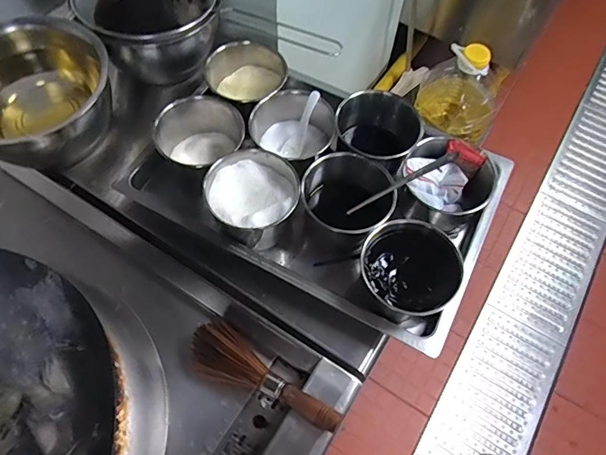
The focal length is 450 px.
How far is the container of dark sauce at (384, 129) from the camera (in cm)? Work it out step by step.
Edges: (335, 125), (422, 125)
True size across the view ≈ 16.2 cm
Size in the image = 422 - 335 = 87 px
Distance = focal length × true size / size in the image = 450 × 16.2 / 87 = 83.8 cm
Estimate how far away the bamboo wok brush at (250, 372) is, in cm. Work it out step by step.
Edges: (200, 326), (334, 432)
True size across the view ≈ 26.6 cm
Size in the image = √((334 - 200)² + (432 - 326)²) = 171 px
Distance = focal length × true size / size in the image = 450 × 26.6 / 171 = 70.0 cm
